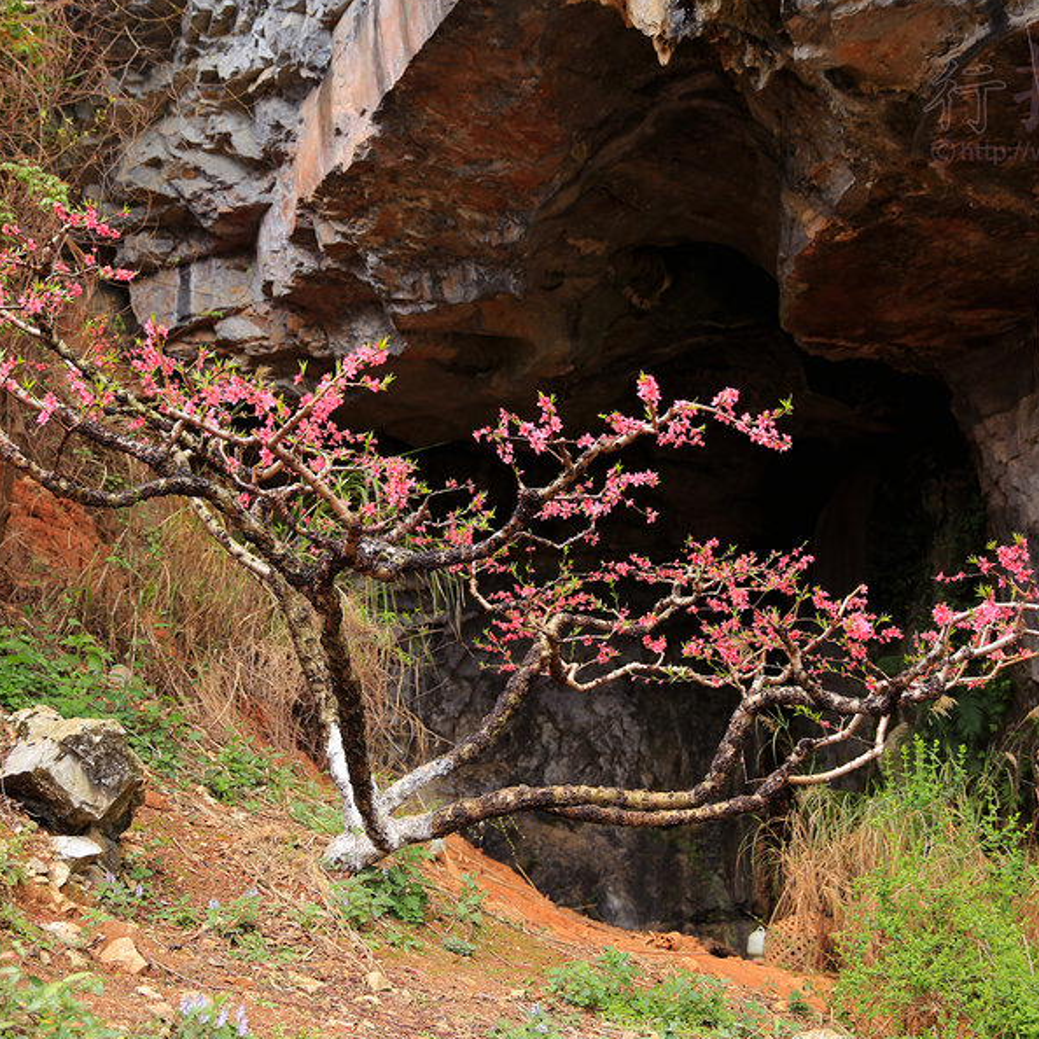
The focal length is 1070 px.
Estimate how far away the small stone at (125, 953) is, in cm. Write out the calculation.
Edge pixels: (96, 959), (146, 959)
True span ≈ 12.5 cm
Span in pixels = 146 - 96 = 50 px
Distance = focal length · true span / span in pixels = 1070 · 12.5 / 50 = 267.5 cm
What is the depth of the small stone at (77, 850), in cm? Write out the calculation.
Edge pixels: (51, 848), (105, 848)
True span ≈ 15.7 cm
Span in pixels = 105 - 51 = 54 px
Distance = focal length · true span / span in pixels = 1070 · 15.7 / 54 = 311.1 cm
